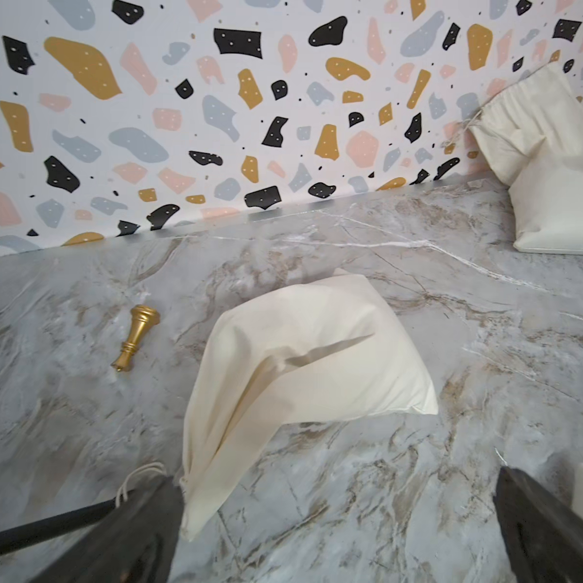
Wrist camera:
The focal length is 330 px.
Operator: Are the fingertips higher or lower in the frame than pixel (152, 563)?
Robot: Higher.
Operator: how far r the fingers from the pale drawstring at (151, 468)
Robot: About 10.8 in.
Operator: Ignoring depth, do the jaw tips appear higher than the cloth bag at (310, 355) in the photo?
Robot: No.
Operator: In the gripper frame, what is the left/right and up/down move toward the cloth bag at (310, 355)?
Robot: 0.9 in to the left and 3.0 in down.
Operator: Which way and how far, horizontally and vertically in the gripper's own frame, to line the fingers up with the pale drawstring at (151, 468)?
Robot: 6.6 in to the left and 6.6 in down.
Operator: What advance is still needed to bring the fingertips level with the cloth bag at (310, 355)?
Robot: About 6.6 in.
